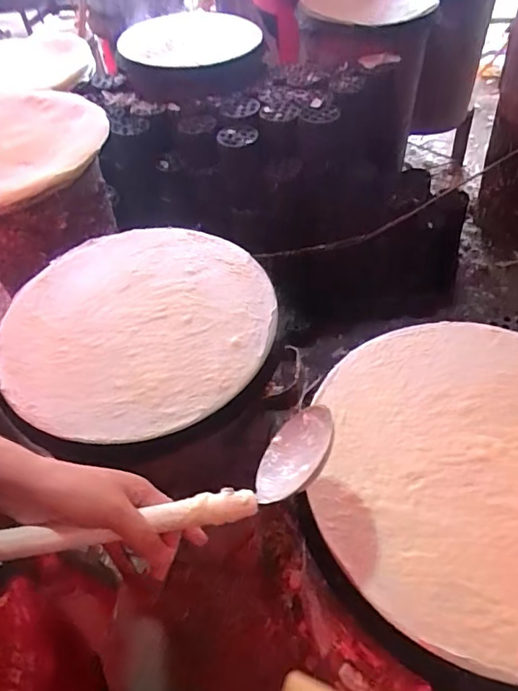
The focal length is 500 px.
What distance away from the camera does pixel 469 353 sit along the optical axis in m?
0.62

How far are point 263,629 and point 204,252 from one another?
0.90 meters

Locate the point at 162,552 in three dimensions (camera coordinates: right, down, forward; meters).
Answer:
(-0.073, 0.157, 0.388)

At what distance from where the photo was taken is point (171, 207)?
1350 mm

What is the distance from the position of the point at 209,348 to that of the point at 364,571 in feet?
1.05

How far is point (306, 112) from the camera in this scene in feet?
3.97

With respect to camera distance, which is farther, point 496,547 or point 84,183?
point 84,183

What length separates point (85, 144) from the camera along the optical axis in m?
0.95

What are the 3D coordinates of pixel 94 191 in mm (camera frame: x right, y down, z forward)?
(-331, -310, 1000)

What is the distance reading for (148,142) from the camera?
4.265 ft

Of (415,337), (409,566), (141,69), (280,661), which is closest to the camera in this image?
(409,566)

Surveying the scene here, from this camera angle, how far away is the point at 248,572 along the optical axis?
1266 mm

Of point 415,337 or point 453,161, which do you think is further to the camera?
point 453,161

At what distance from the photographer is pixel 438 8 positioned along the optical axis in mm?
1368

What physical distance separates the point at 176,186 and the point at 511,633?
120.0 cm

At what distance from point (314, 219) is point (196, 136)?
1.211 ft

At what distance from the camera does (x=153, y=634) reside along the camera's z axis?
1196 mm

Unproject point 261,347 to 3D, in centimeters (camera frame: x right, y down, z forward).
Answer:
(0.3, 0.2, 66.0)

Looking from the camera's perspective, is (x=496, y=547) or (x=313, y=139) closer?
(x=496, y=547)

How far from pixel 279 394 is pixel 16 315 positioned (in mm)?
391

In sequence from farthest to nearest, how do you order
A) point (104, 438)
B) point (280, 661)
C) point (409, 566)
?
1. point (280, 661)
2. point (104, 438)
3. point (409, 566)

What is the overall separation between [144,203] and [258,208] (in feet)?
1.05

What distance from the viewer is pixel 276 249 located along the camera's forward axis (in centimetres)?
131.7
